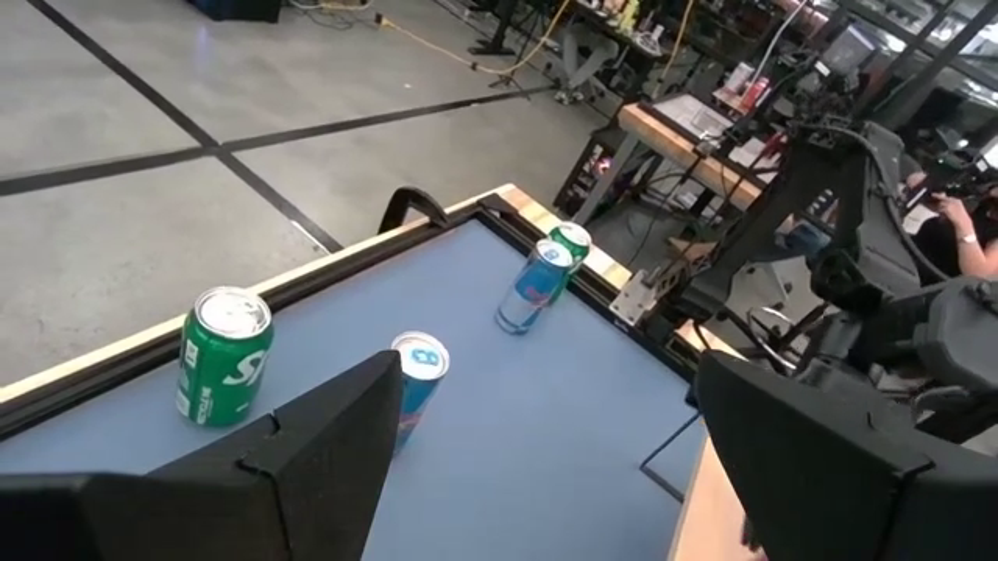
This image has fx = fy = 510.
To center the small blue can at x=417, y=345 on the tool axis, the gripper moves 8.7 cm left and 14.3 cm down.
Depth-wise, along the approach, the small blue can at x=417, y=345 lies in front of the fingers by 29.6 cm.
